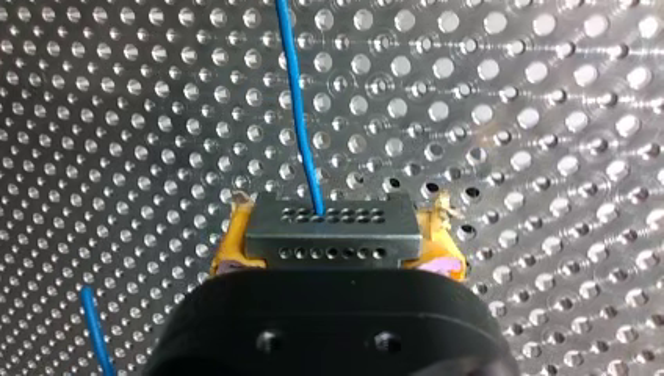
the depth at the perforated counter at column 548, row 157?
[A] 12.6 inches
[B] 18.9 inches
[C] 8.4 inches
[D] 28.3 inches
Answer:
[C]
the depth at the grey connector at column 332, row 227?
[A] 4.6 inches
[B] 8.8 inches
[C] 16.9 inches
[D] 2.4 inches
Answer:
[A]
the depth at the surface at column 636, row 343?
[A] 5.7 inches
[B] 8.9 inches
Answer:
[B]
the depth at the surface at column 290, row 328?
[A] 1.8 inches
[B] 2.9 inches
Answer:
[B]
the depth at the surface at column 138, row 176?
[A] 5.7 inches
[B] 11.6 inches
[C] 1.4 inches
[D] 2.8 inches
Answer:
[B]
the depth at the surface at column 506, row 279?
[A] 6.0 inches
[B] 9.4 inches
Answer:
[B]
